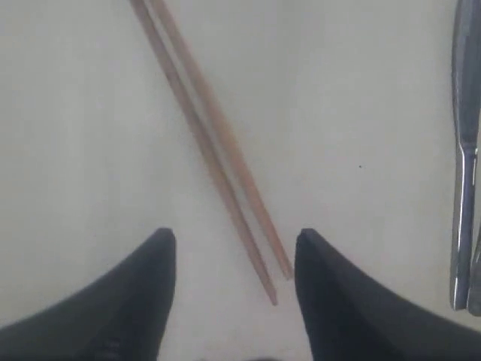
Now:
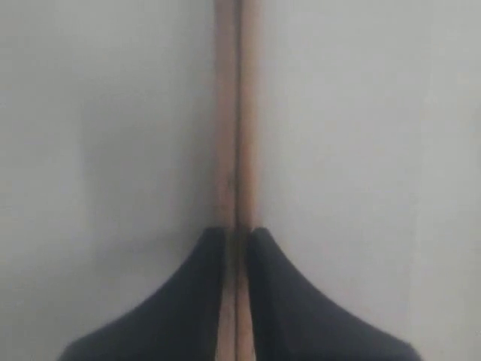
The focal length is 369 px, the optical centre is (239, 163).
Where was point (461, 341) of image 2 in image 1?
[405, 192]
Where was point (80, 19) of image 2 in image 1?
out of view
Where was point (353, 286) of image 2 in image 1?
[327, 136]
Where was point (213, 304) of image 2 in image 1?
on the gripper
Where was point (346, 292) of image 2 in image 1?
[322, 139]
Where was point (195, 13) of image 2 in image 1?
out of view
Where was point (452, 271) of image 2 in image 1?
[399, 138]
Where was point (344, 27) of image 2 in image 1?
out of view
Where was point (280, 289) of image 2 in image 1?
on the gripper
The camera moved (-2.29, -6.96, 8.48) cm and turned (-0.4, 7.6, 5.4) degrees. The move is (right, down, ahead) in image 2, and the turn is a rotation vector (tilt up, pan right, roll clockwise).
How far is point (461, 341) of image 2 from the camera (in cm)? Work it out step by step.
Same point in image 1: (405, 192)
Lens distortion: small
With the camera's turn undone = (405, 192) rotated by (0.4, -7.6, -5.4) degrees = (351, 175)
Disparity in y = 175 - 341 = -166 px
Pixels from centre = 175 - 163 = 12 px
Depth = (focal length × move down - pixels from centre × move ahead) / disparity = (369 × (-6.96) - 12 × 8.48) / (-166) = (-2568.24 - 101.76) / (-166) = -2670 / (-166) = 16.1 cm
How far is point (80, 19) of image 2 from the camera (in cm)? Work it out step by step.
Same point in image 1: out of view, so can't triangulate
Estimated depth ≈ 10.5 cm
